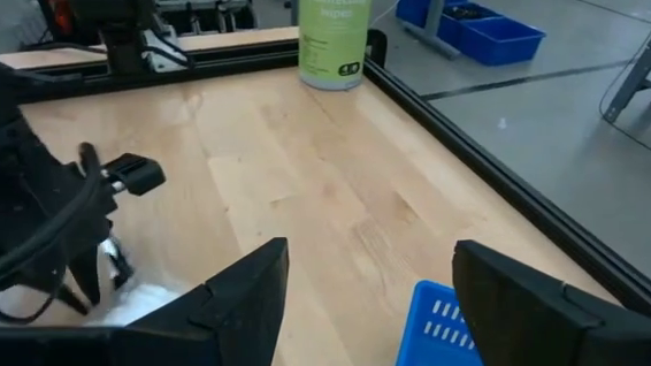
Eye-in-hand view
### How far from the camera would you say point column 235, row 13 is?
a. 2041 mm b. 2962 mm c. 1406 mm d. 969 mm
a.

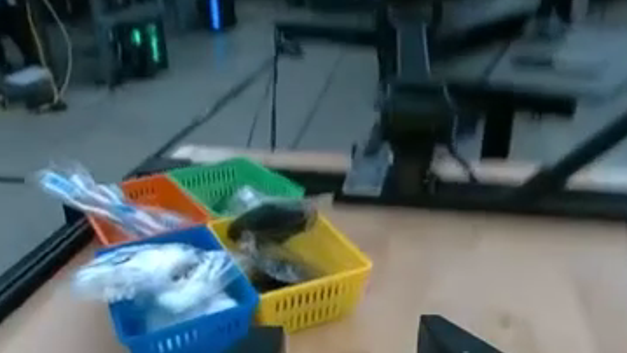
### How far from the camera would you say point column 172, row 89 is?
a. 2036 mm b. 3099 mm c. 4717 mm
c.

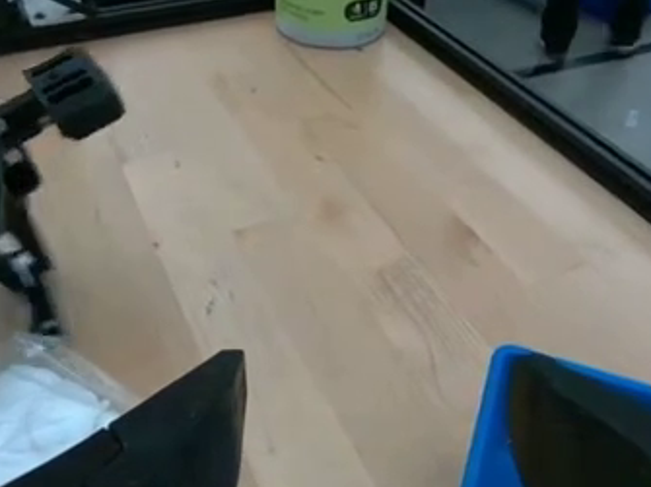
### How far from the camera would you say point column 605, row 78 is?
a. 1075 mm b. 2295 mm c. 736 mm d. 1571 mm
b.

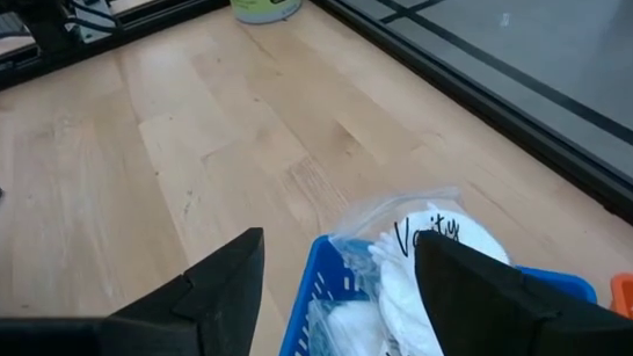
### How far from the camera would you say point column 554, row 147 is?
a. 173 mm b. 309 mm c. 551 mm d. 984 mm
b.

